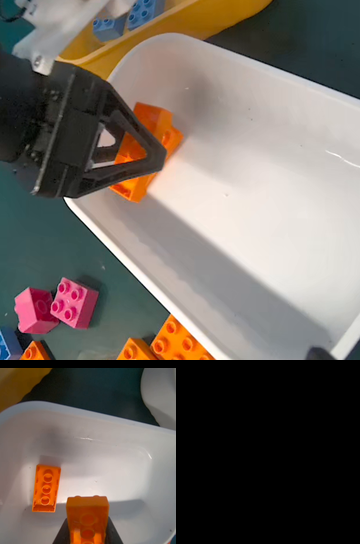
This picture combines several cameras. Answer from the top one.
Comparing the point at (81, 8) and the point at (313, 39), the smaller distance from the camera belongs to the point at (81, 8).
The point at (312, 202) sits 311 mm from the camera.
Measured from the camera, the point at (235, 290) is 313 mm away.
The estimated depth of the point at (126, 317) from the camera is 341 mm.
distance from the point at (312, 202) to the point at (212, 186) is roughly 76 mm
